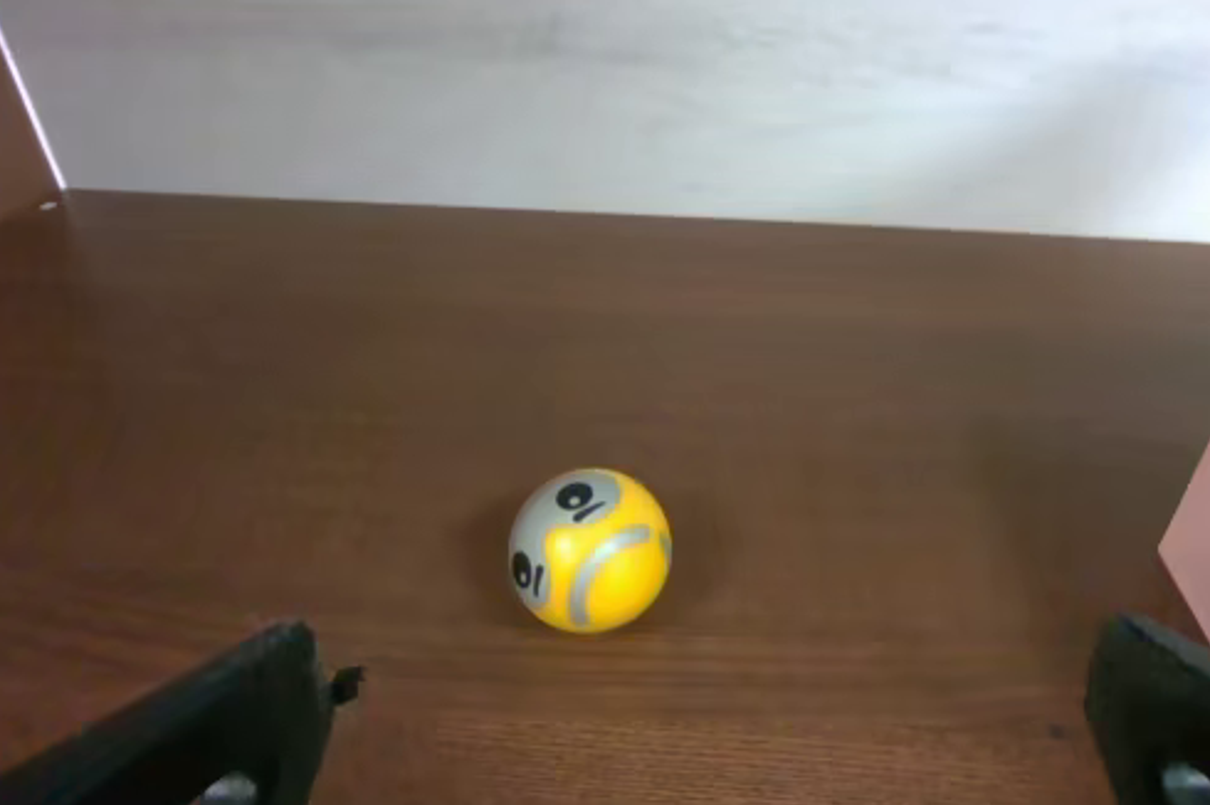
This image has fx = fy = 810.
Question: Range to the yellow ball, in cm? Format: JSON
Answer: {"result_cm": 27.4}

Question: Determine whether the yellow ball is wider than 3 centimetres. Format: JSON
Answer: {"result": true}

